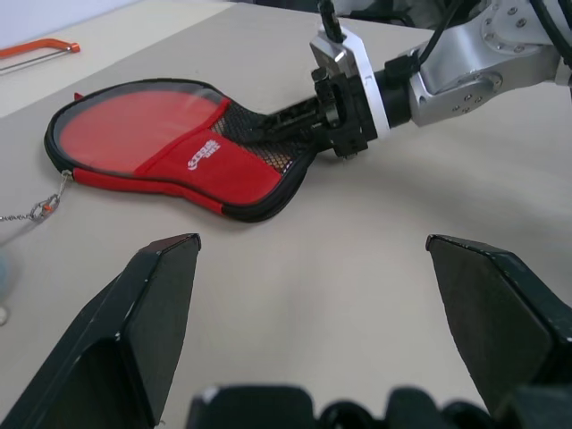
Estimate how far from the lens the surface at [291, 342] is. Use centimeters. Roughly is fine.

20cm

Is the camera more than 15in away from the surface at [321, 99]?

Nope

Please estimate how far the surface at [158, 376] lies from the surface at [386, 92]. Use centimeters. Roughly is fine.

26cm

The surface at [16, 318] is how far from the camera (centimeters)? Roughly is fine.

21cm

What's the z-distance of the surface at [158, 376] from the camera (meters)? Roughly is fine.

0.07m

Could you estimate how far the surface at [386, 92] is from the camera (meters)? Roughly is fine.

0.27m

